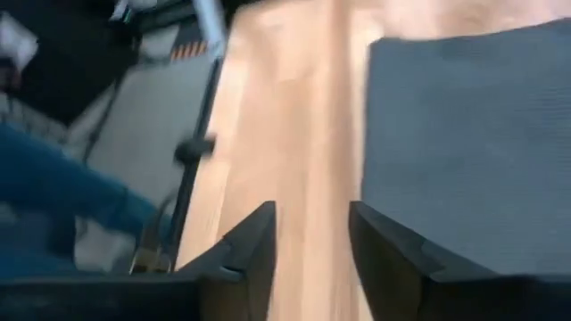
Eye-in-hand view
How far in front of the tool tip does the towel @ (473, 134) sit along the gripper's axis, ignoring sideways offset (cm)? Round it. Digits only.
14

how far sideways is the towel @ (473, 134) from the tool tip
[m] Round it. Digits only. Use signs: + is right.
0.15

